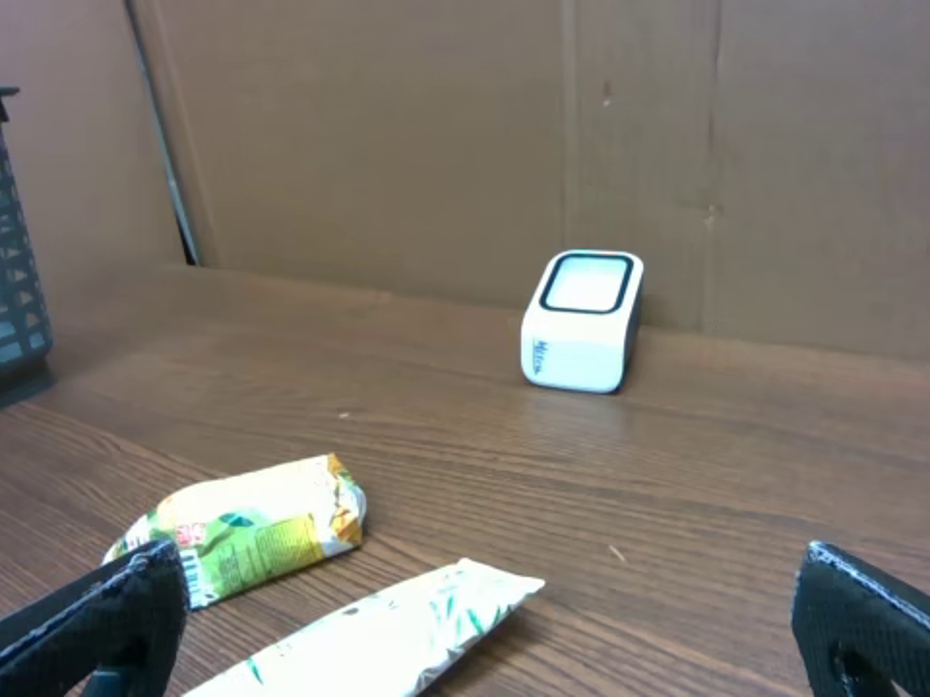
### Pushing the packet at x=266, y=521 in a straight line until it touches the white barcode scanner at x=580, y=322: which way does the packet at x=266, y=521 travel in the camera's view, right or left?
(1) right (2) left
(1)

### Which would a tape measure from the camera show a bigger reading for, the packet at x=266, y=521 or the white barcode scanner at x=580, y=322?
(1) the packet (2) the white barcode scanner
(2)

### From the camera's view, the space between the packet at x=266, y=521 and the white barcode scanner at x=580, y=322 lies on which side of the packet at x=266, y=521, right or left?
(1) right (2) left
(1)

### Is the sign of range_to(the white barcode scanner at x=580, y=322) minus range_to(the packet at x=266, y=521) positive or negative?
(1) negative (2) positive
(2)

